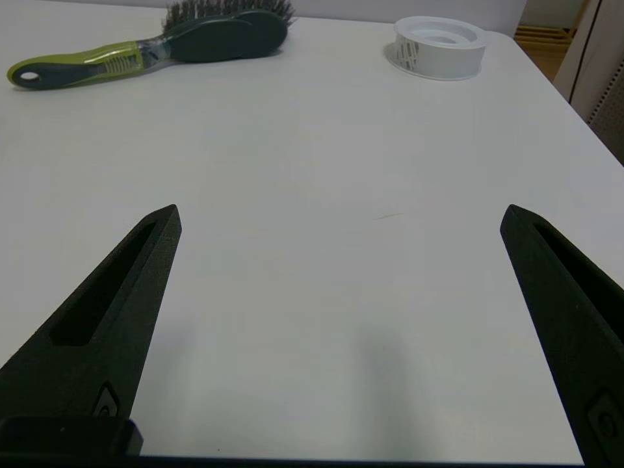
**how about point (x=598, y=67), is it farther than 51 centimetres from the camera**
yes

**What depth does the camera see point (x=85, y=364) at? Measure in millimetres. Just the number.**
73

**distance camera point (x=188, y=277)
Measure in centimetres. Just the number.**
22.4

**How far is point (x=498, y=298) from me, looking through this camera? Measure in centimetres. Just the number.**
22.8

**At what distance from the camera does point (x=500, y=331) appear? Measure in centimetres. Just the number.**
21.2

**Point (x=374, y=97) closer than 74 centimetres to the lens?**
yes

